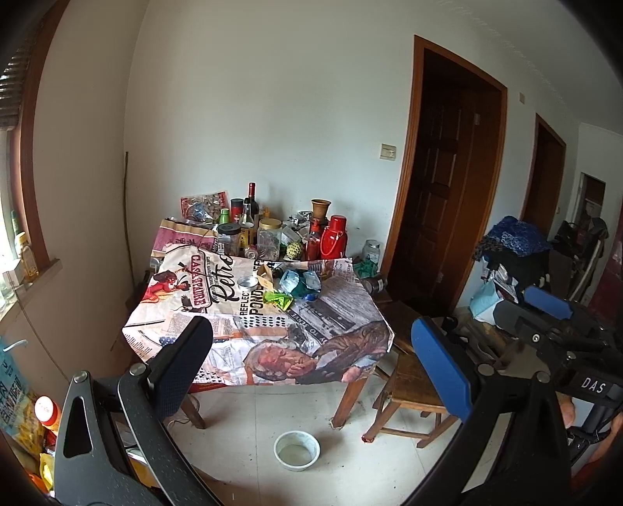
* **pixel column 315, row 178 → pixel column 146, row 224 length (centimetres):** 94
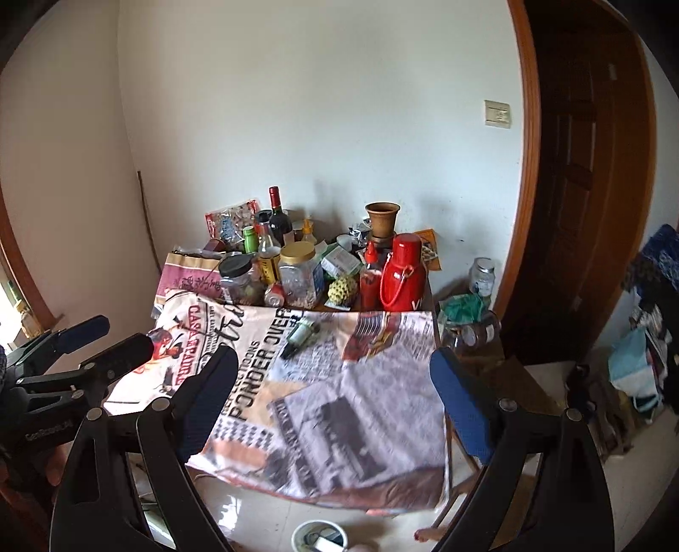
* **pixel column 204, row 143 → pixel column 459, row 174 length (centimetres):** 87
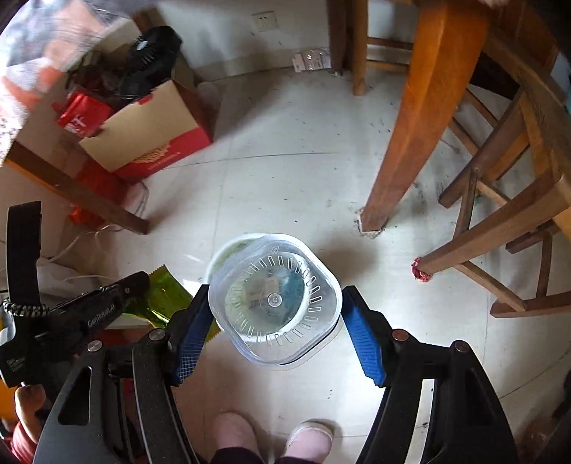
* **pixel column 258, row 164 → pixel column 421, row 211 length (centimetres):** 47
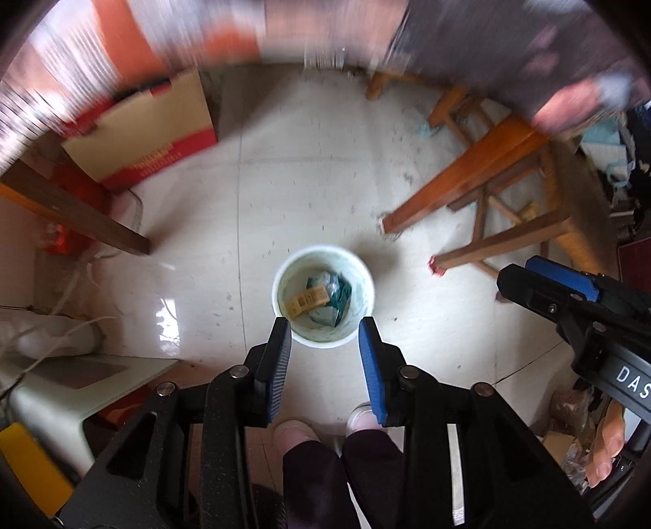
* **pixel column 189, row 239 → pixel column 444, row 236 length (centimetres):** 68
